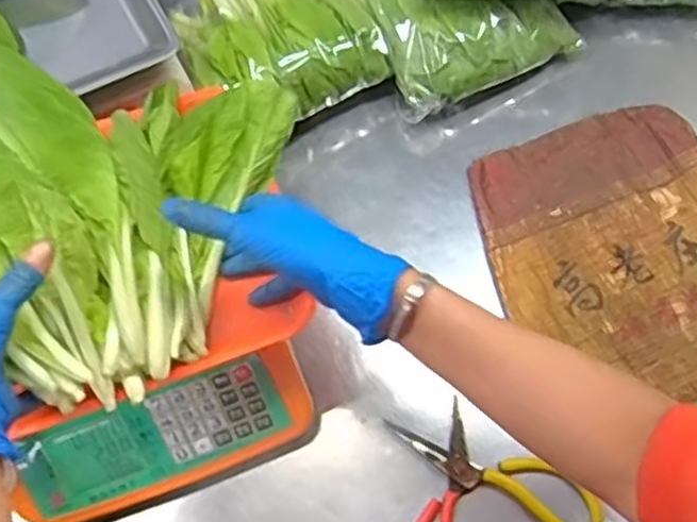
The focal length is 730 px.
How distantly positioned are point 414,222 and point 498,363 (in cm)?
28.9

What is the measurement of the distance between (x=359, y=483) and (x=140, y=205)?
0.279m

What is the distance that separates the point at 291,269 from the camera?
1.476 ft

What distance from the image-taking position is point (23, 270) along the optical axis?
0.463 m

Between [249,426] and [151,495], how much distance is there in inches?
3.63

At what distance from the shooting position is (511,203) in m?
0.675

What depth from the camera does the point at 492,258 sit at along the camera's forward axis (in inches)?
25.90

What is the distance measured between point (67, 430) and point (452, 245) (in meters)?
0.355

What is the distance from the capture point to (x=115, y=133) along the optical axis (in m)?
0.539

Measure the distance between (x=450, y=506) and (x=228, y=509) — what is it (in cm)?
18.2

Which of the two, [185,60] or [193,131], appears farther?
[185,60]

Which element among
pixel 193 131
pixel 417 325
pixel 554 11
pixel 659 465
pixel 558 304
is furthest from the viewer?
pixel 554 11

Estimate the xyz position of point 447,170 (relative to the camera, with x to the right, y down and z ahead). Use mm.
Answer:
(100, -89, 704)

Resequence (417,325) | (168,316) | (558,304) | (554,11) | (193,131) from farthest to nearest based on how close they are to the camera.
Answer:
1. (554,11)
2. (558,304)
3. (193,131)
4. (168,316)
5. (417,325)

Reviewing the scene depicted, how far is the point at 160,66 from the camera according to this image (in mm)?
682

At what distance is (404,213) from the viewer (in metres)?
0.694

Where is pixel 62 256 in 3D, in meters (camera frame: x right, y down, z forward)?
(-0.175, -0.003, 0.485)

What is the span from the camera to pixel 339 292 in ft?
1.442

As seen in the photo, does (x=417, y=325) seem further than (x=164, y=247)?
No

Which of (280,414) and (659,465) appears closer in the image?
(659,465)

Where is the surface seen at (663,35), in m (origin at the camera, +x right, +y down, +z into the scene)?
(0.343, -0.245, 0.749)

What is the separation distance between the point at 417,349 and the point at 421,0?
40.4 cm

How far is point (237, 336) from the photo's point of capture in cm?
54.1
